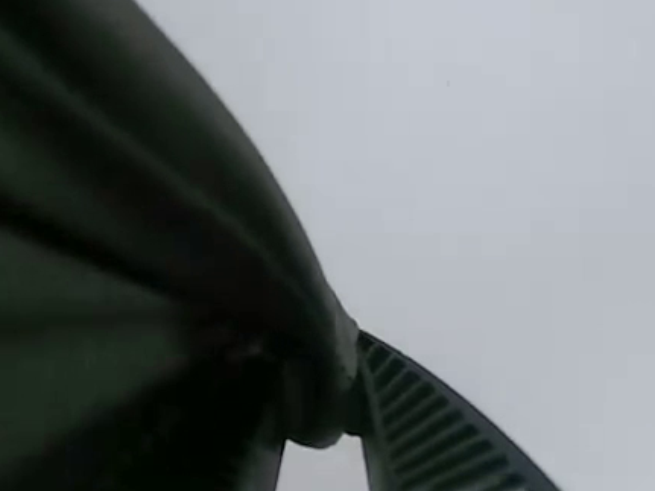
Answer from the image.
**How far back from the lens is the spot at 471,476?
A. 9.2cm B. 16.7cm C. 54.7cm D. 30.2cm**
A.

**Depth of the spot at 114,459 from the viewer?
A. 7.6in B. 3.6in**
B.

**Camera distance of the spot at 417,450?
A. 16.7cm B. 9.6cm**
B.

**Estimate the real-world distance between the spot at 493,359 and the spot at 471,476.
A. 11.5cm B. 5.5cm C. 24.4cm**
C.

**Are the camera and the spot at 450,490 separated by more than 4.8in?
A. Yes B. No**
B.

